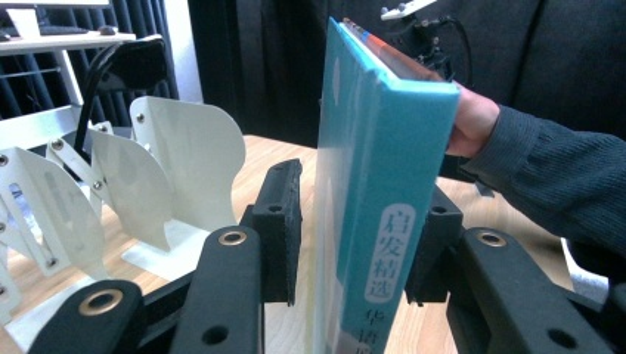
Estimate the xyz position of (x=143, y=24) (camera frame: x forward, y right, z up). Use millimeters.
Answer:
(1982, -1054, 956)

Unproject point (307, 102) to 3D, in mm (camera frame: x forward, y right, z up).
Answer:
(1544, -25, 361)

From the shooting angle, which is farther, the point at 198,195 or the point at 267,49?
the point at 267,49

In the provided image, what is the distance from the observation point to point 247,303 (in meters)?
0.05

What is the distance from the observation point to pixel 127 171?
321mm

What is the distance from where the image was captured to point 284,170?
10.3 cm

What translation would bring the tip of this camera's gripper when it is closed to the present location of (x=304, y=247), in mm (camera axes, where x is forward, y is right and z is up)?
(281, -20, -78)

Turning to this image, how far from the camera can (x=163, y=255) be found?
1.245 ft

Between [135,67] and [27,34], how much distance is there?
1.856 feet

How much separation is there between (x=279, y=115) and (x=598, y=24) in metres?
1.22

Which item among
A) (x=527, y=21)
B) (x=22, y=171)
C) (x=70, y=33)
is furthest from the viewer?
(x=70, y=33)

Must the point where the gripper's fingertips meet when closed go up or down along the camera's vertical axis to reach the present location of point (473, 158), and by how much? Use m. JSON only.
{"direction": "up", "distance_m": 0.029}

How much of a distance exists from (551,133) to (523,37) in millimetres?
845

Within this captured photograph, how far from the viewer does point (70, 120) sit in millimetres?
1593

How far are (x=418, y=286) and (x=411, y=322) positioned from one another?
247mm

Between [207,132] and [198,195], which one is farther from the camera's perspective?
[198,195]

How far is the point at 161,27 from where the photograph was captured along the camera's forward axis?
212.0cm

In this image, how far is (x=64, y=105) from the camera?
1658 millimetres

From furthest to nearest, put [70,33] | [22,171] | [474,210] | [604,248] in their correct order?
[70,33] > [474,210] > [604,248] > [22,171]

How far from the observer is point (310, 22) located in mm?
1394

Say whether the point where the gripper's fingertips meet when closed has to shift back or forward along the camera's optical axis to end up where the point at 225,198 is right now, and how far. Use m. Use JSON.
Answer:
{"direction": "forward", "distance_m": 0.265}

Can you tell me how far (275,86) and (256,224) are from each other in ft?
5.16

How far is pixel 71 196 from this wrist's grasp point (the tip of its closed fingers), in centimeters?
25.7

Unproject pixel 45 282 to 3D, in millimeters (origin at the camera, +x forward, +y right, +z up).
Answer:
(340, -287, -112)

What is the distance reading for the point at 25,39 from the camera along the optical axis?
3.737ft

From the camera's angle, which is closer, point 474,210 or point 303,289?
point 303,289

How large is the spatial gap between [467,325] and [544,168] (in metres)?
0.35
